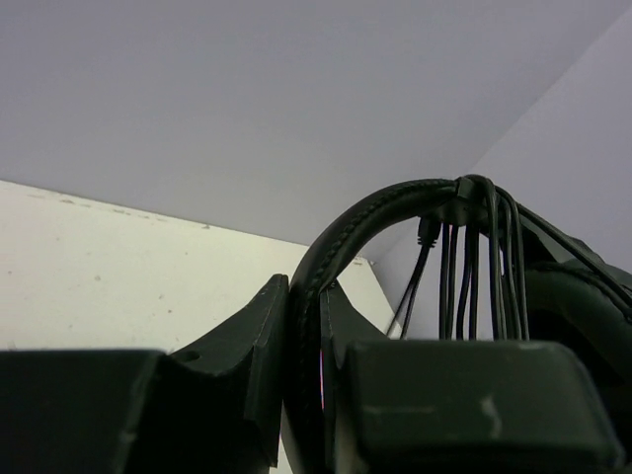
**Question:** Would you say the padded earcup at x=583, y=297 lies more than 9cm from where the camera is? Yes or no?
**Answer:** yes

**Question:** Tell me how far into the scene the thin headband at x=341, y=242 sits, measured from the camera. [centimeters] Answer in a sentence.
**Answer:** Along the camera's viewing axis, the thin headband at x=341, y=242 is 13.2cm out.

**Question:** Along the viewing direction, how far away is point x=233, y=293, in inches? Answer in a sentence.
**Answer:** The camera sees point x=233, y=293 at a depth of 26.2in.

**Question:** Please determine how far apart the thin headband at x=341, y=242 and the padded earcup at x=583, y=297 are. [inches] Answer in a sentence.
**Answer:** The distance separating the thin headband at x=341, y=242 and the padded earcup at x=583, y=297 is roughly 4.8in.

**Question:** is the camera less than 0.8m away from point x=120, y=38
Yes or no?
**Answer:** yes

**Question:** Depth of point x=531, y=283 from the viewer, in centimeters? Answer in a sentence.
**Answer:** The distance from the camera to point x=531, y=283 is 18.7cm.

